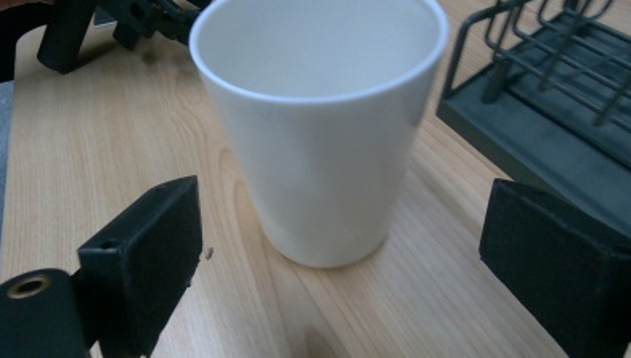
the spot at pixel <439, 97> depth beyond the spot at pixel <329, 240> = 0.075 meters.
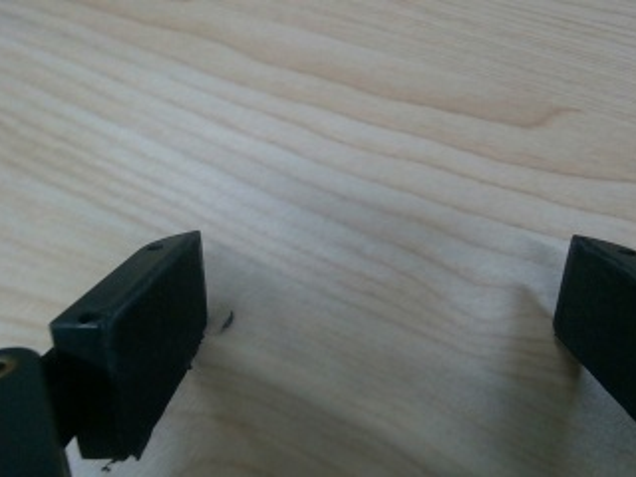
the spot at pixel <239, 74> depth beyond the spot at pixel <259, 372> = 0.041 meters.
